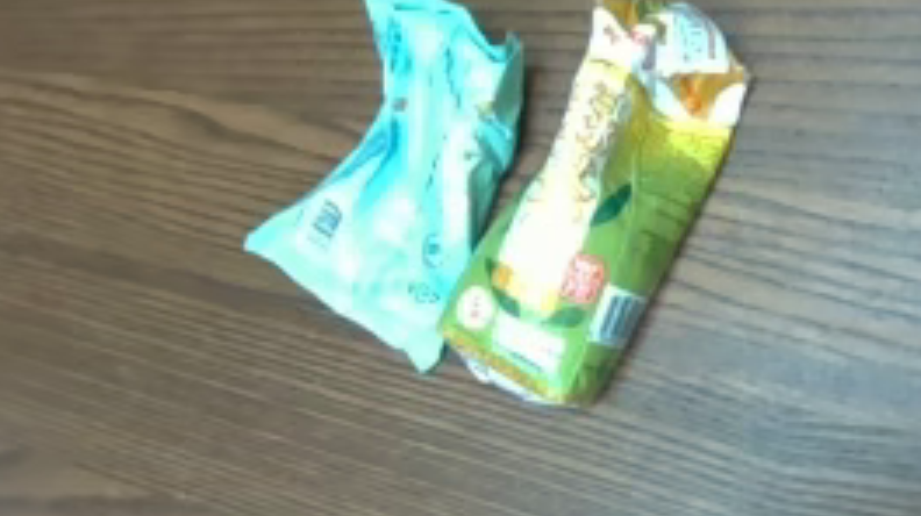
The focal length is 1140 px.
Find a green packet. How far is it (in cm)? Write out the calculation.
Pixel: (577, 249)
Opposite edges: (506, 389), (694, 12)
Apparent size = sqrt((694 - 506)^2 + (389 - 12)^2) = 421 px
Real size ≈ 14.1 cm
Distance = focal length * real size / apparent size = 1140 * 14.1 / 421 = 38.2 cm
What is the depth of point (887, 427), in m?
0.373
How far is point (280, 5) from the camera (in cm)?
47.0
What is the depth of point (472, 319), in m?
0.381
